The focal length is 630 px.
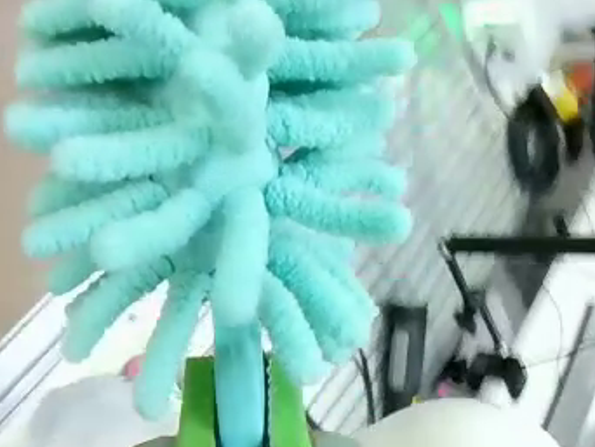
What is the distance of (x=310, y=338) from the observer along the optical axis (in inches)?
4.43

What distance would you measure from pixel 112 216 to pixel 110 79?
0.022 metres

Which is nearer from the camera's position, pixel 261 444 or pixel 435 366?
pixel 261 444

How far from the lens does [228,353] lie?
116 millimetres

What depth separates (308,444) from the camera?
11.6cm

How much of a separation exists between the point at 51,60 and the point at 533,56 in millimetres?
898

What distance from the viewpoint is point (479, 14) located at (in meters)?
0.859

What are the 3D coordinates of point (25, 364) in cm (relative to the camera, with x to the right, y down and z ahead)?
(-21.6, 11.2, 46.3)

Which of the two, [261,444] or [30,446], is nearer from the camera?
[261,444]

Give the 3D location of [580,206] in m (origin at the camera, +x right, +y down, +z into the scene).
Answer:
(0.474, -0.032, 0.988)

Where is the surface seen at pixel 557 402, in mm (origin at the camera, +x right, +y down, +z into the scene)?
(409, 273, 902)

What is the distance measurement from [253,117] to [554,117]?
102.2 centimetres

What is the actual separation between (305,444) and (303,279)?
1.29 inches

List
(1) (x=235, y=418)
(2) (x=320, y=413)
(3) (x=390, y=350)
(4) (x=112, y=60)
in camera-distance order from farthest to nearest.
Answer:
1. (3) (x=390, y=350)
2. (2) (x=320, y=413)
3. (1) (x=235, y=418)
4. (4) (x=112, y=60)

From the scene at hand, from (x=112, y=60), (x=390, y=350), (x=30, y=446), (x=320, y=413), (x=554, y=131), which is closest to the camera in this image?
(x=112, y=60)

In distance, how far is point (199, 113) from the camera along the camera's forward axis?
95 mm

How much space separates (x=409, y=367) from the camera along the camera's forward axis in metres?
0.767

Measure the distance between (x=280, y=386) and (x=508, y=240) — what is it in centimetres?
55.9

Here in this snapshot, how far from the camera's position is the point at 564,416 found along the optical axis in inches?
36.00

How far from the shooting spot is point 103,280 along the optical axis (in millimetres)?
103

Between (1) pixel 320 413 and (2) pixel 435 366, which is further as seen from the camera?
(2) pixel 435 366

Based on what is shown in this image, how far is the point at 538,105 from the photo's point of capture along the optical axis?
0.996 metres

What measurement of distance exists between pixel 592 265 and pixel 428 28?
0.475 meters
